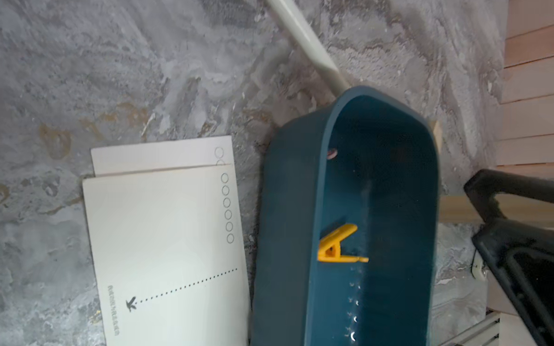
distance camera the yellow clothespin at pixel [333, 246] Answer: 276 millimeters
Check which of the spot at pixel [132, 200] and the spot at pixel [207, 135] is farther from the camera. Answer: the spot at pixel [207, 135]
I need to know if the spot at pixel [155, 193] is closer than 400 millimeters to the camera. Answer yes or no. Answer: yes
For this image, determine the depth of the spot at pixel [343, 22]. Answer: 312 millimeters
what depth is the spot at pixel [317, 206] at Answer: 176 millimeters
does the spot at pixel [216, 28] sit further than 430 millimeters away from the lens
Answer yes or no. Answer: no
